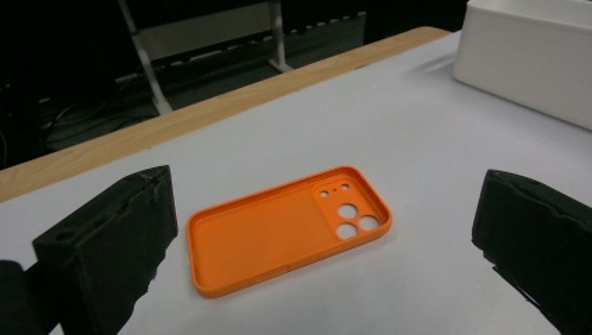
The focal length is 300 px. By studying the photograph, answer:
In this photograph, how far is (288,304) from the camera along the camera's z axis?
0.198 metres

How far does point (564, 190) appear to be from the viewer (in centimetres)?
25.9

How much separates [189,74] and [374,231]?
1992 millimetres

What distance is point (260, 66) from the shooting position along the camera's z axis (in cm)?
199.4

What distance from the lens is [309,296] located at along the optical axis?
0.661 ft

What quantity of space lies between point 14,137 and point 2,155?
0.358 feet

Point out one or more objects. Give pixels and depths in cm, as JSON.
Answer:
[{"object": "orange phone case", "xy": [288, 226], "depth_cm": 24.2}]

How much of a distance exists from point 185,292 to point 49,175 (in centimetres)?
24.0

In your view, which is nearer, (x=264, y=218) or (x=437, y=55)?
(x=264, y=218)

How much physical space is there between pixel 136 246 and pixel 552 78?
41.2 cm

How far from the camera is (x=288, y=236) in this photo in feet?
0.772

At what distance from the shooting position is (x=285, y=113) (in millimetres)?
372

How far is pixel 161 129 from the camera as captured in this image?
1.275ft

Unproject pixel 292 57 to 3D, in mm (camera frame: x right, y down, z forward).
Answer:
(-25, -761, 2097)

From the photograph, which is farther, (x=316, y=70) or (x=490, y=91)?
(x=316, y=70)

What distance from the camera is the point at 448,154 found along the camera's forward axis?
0.301m

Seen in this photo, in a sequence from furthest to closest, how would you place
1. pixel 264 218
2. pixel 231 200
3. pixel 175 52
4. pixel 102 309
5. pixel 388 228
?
1. pixel 175 52
2. pixel 231 200
3. pixel 264 218
4. pixel 388 228
5. pixel 102 309

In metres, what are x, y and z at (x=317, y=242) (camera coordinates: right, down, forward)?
(0.016, 0.056, 0.230)
